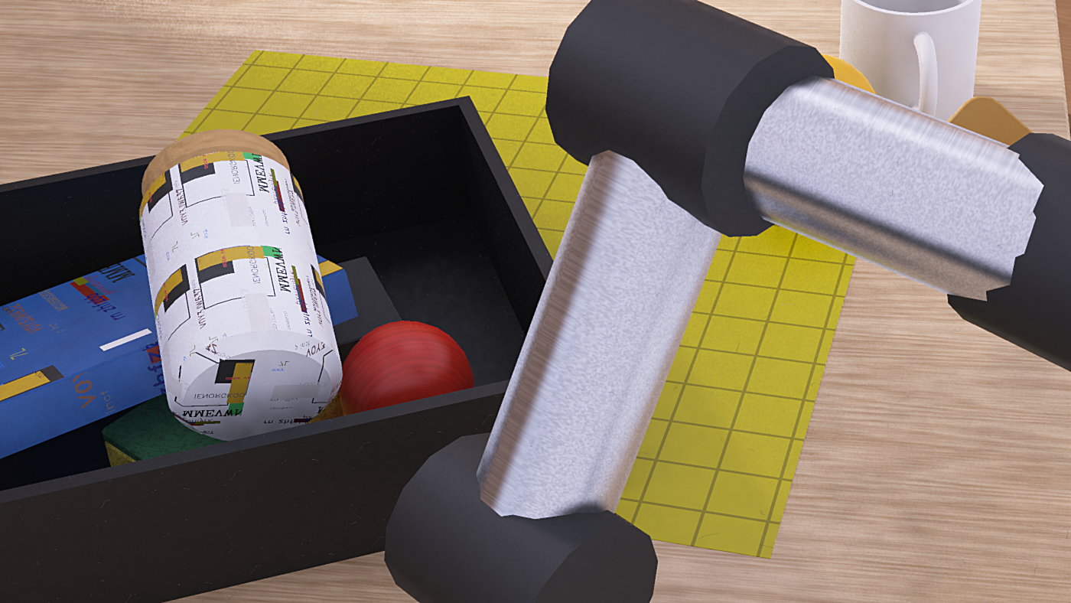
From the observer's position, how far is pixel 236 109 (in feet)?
3.841

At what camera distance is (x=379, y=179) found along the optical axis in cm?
101.9

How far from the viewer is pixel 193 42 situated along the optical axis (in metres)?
1.251

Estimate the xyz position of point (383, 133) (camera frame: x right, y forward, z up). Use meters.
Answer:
(-0.083, 1.004, 0.092)

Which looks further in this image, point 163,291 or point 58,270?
point 58,270

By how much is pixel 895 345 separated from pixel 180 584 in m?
0.374

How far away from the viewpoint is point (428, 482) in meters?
0.667

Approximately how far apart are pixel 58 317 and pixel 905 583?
0.417 m

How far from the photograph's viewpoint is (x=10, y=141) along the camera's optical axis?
1157 mm

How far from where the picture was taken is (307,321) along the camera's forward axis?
80.2 cm

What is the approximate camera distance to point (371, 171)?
1.015m

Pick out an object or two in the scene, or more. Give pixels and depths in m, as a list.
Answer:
- jar (236,287): 0.800 m

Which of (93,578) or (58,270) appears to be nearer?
(93,578)

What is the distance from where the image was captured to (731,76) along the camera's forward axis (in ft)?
1.935

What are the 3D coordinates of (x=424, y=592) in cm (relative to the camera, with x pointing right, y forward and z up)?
(-4.0, 66.6, -10.5)

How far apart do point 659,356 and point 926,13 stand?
483 millimetres

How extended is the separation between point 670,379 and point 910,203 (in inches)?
13.47
